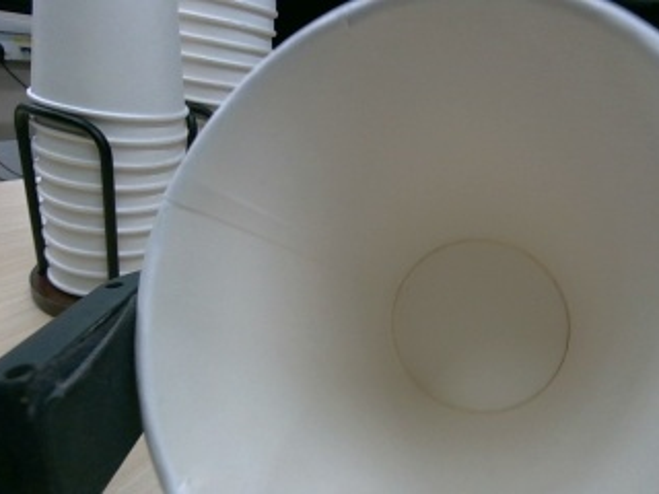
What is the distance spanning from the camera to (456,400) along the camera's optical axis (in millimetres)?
116

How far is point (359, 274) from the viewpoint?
10.8 centimetres

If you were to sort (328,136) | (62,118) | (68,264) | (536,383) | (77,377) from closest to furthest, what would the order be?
(77,377), (328,136), (536,383), (62,118), (68,264)

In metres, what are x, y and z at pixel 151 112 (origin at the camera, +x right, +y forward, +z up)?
(-0.096, 0.248, 0.073)

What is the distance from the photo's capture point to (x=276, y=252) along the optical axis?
0.295ft

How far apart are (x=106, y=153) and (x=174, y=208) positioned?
187mm

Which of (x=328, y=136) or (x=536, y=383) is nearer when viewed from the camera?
(x=328, y=136)

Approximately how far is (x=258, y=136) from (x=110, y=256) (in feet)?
0.71

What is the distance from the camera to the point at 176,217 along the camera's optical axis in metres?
0.08

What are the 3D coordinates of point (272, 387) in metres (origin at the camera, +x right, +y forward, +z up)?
(-0.011, 0.087, -0.027)

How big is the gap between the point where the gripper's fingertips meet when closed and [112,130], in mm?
194

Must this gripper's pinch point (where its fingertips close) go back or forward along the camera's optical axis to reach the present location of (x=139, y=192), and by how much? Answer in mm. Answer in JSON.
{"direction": "forward", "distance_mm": 145}

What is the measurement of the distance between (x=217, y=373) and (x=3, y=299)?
0.892 feet

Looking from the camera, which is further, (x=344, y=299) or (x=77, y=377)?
(x=344, y=299)

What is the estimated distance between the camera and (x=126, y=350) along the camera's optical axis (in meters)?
0.07

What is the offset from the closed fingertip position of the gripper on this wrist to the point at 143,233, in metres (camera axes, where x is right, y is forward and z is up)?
(-0.126, 0.157, 0.015)

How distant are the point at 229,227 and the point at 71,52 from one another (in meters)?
0.20

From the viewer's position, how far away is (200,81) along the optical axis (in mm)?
295

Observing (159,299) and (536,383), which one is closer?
(159,299)

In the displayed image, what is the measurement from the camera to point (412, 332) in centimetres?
12.3

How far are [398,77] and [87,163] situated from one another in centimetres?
21.5

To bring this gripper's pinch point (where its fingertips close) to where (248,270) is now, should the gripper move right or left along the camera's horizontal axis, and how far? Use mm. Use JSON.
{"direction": "left", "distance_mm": 32}

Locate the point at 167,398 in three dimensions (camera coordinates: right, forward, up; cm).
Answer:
(-2.5, 7.1, -2.4)

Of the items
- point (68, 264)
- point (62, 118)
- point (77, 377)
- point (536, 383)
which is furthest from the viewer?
point (68, 264)

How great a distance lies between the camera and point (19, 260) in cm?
32.1

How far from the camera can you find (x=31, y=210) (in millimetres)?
272

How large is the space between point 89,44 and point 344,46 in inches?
8.09
